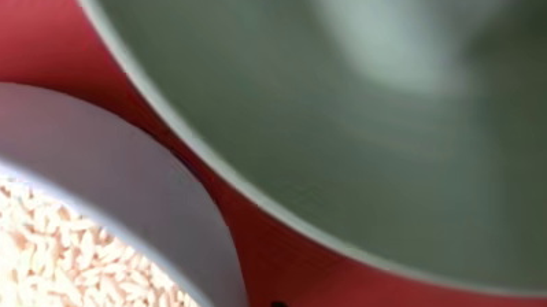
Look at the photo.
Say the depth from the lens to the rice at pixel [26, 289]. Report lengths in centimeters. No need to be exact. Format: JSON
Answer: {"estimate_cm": 11}
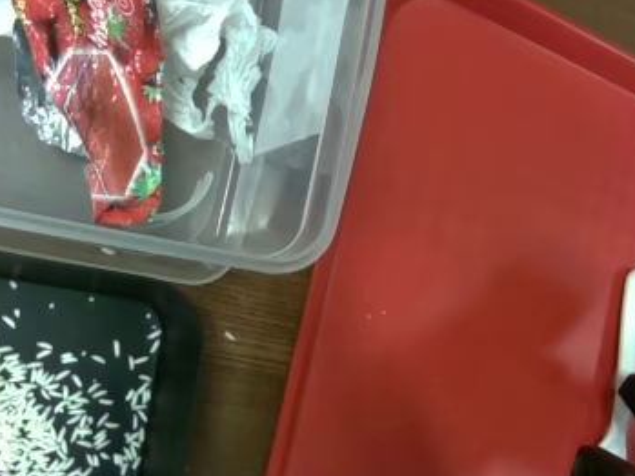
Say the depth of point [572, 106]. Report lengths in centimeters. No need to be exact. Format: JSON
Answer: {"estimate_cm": 37}
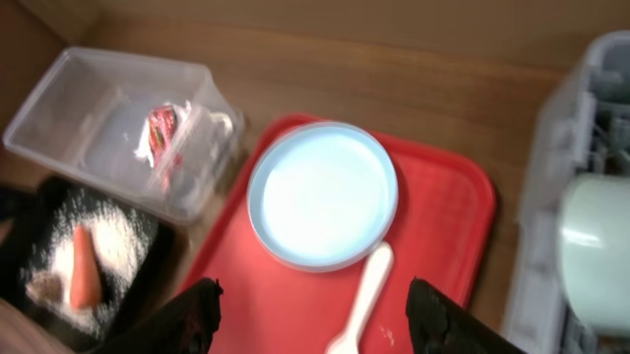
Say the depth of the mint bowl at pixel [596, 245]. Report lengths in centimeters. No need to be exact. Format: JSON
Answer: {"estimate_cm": 21}
